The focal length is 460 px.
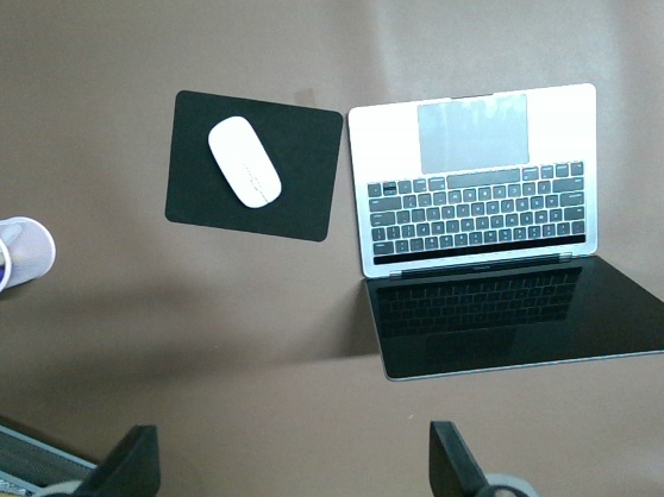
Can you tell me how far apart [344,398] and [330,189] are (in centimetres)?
28.3

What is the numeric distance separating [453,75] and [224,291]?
0.396 meters

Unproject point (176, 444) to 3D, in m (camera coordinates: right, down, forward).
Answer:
(-0.216, 0.273, 0.629)

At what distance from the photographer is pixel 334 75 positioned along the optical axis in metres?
0.566

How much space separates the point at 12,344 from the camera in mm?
607

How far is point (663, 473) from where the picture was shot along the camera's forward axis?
644 millimetres

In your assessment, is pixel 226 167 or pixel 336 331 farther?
pixel 336 331

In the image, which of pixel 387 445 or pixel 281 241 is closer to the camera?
pixel 281 241

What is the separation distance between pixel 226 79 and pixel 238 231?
0.614 ft

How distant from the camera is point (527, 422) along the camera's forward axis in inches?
24.90

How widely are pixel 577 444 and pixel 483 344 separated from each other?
331 millimetres

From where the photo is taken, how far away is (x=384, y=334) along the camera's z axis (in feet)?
1.563

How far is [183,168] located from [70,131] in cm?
14.8

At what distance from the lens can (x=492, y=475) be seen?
0.615 m

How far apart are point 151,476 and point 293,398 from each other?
1.635ft

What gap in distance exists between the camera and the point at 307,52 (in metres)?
0.562

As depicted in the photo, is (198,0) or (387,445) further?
(387,445)

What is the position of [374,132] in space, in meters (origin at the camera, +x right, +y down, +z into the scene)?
(0.052, -0.142, 0.570)

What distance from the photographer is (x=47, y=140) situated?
1.876ft

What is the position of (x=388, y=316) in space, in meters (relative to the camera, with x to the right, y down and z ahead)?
(0.062, 0.076, 0.508)

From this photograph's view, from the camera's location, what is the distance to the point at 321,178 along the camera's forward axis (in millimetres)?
583
